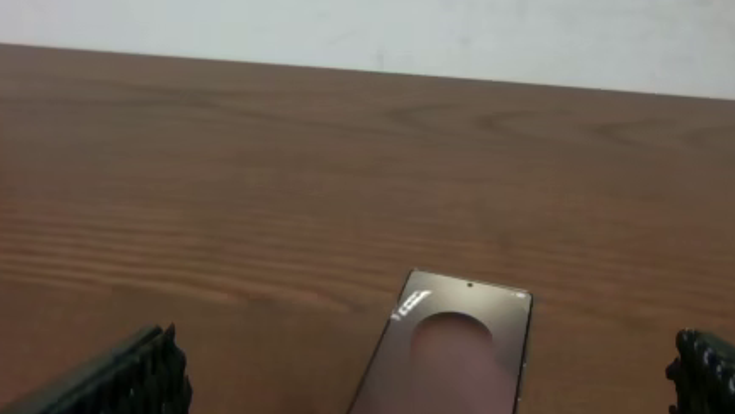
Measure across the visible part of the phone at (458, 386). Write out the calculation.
Real span ≈ 7.7 cm
Endpoints: (367, 369), (517, 397)
Span in the image = √((517 − 367)² + (397 − 369)²) = 153 px
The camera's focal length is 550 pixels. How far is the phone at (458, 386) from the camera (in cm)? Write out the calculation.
Distance from the camera = focal length × real span / span in the image = 550 × 7.7 / 153 = 27.7 cm
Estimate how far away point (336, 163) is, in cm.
44.6
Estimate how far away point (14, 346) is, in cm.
27.8
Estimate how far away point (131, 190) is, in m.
0.40
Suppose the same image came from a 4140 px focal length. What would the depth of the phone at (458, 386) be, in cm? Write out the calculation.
Distance from the camera = focal length × real span / span in the image = 4140 × 7.7 / 153 = 208.4 cm
